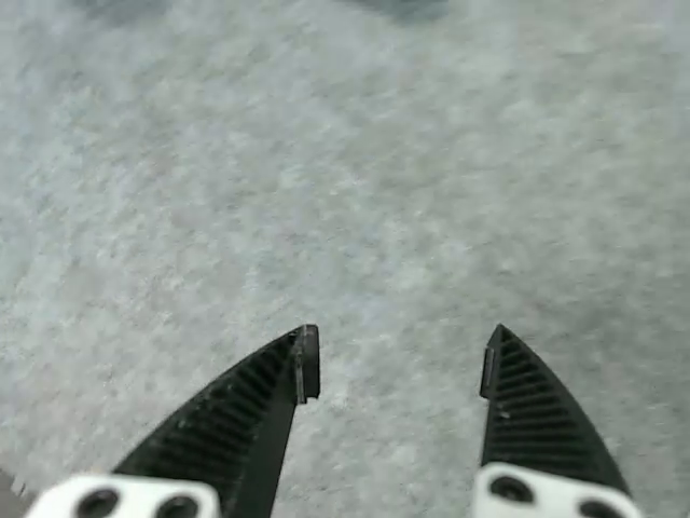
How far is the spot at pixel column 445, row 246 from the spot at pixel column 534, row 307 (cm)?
4.5 centimeters
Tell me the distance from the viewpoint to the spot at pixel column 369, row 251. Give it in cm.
21.4 centimeters
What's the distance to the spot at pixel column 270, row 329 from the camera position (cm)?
22.0 centimeters
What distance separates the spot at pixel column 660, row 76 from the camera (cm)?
19.9 centimeters
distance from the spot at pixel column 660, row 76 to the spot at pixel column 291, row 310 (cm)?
18.1 centimeters
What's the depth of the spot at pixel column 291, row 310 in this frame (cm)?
21.8 centimeters
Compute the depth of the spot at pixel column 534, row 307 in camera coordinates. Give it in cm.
20.8 centimeters
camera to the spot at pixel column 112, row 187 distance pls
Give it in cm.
22.4 centimeters
